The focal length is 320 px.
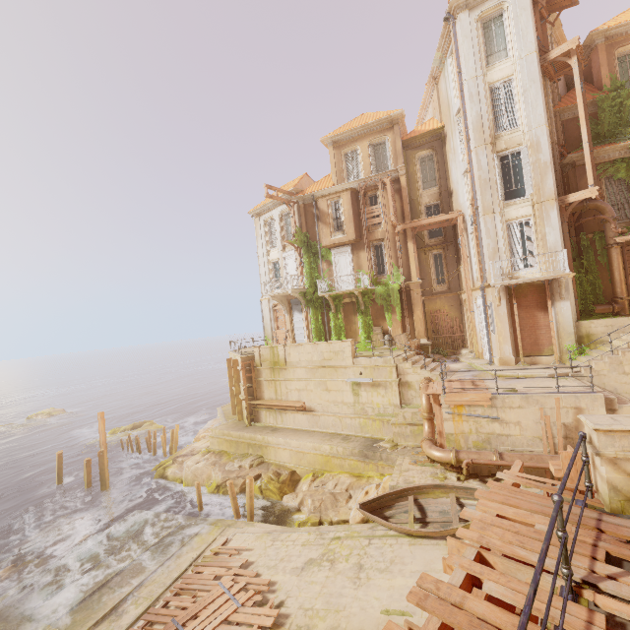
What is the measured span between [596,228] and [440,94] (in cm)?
1413

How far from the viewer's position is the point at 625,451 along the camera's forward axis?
4234 mm

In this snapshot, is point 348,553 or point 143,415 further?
point 143,415

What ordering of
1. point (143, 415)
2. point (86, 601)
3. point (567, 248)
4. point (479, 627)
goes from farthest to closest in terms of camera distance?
point (143, 415)
point (567, 248)
point (86, 601)
point (479, 627)

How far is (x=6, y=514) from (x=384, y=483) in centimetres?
2623

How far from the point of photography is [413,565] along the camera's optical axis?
33.2 ft

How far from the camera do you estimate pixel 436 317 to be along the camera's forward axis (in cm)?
2370

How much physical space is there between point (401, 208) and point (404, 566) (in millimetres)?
20959

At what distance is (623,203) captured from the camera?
57.1 feet

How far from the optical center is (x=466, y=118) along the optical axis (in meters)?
18.0

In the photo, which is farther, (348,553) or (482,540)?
(348,553)

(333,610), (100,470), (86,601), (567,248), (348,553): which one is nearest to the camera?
(333,610)

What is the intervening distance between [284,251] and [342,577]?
22820 millimetres

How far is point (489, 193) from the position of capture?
57.1 ft

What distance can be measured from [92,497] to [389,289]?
86.2 feet

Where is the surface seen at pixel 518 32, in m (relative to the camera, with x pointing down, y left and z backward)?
(-14.91, -10.75, -16.66)

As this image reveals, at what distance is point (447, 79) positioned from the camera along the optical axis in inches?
835

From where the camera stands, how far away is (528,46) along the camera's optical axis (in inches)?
645

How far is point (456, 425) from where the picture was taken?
13039mm

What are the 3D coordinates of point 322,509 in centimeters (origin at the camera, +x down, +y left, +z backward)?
(961, -37, -1558)

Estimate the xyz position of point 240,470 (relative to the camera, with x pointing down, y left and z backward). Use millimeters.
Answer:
(9659, 4630, -19625)

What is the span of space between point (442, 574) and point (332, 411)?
10.8m

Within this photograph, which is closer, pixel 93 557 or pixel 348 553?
pixel 348 553
